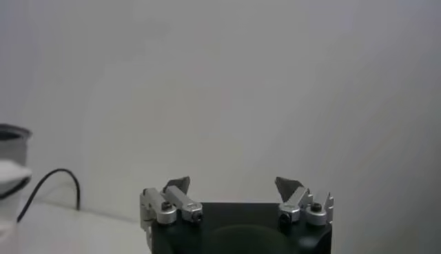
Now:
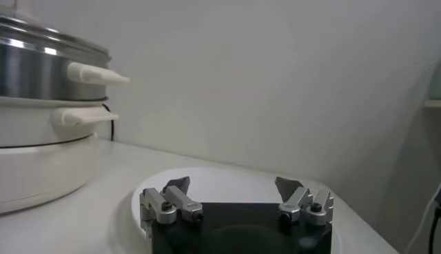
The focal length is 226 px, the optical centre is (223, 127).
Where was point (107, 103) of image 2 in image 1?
[72, 167]
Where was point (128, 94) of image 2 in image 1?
[95, 156]
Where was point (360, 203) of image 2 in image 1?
out of view
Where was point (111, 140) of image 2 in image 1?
[77, 209]
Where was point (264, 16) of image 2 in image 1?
[245, 58]
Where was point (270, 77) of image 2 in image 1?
[258, 131]
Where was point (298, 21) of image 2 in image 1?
[287, 60]
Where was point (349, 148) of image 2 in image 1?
[372, 220]
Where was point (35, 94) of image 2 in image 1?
out of view
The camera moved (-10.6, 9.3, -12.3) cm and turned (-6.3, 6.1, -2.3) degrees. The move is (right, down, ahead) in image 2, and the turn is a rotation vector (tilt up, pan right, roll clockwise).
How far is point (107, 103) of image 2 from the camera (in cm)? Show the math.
In image 1: (72, 167)
Lens distortion: small
Corrected for the turn = (72, 167) rotated by (6.3, -6.1, 2.3) degrees = (35, 137)
Disparity in x = 35 - 107 = -72 px
Pixels from centre = 35 - 223 = -188 px
Depth = (focal length * move right - pixels from centre * move ahead) / disparity = (226 * (-10.6) - (-188) * (-12.3)) / (-72) = (-2395.6 - 2312.4) / (-72) = -4708 / (-72) = 65.4 cm
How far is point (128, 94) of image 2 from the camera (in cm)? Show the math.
In image 1: (95, 156)
Lens distortion: small
Corrected for the turn = (95, 156) rotated by (6.3, -6.1, 2.3) degrees = (61, 126)
Disparity in x = 61 - 128 = -67 px
Pixels from centre = 61 - 223 = -162 px
Depth = (focal length * move right - pixels from centre * move ahead) / disparity = (226 * (-10.6) - (-162) * (-12.3)) / (-67) = (-2395.6 - 1992.6) / (-67) = -4388.2 / (-67) = 65.5 cm
